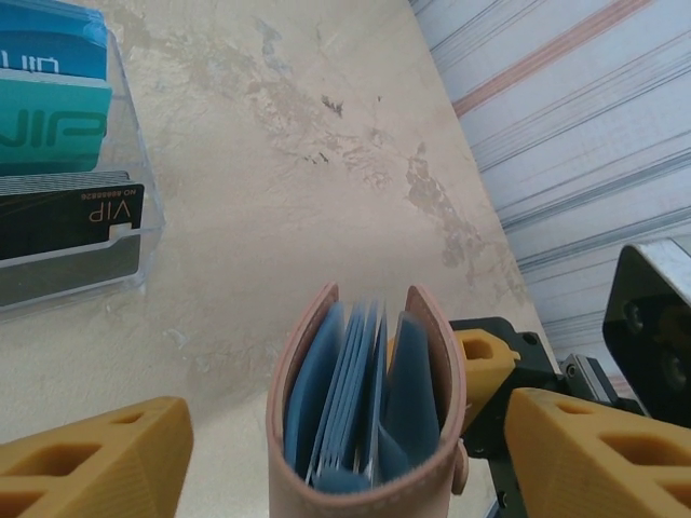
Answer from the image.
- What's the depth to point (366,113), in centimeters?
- It's 48.3 cm away.
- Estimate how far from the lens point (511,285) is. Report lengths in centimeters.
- It's about 62.2 cm away.
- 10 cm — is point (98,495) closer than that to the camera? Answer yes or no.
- yes
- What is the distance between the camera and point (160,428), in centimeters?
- The depth is 8.0 cm.
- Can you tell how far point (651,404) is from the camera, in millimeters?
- Around 121 mm.
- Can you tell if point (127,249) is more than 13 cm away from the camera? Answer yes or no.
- yes
